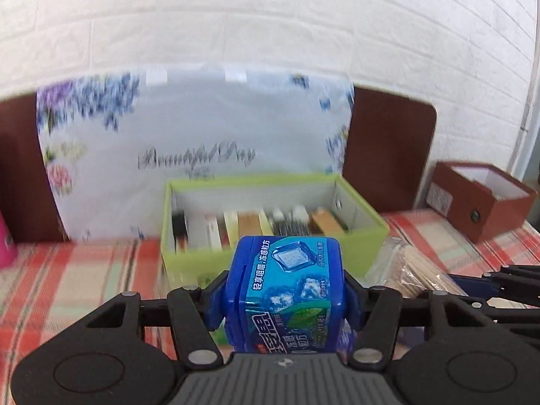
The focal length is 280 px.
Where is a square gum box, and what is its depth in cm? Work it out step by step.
Position in the image: (286, 291)
Edges: (223, 294), (346, 294)
Size in pixels = 346 - 223 = 123 px
Actual size: about 5.5 cm
Depth = focal length * actual size / size in pixels = 280 * 5.5 / 123 = 12.5 cm
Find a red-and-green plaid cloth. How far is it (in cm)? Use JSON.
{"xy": [81, 276], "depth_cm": 31.1}
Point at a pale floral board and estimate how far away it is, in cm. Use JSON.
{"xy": [198, 141], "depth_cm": 37.0}
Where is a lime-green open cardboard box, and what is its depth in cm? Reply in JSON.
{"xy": [200, 261], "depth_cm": 27.8}
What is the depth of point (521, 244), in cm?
49.7
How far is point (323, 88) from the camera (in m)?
0.389
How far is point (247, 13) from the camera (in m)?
0.318
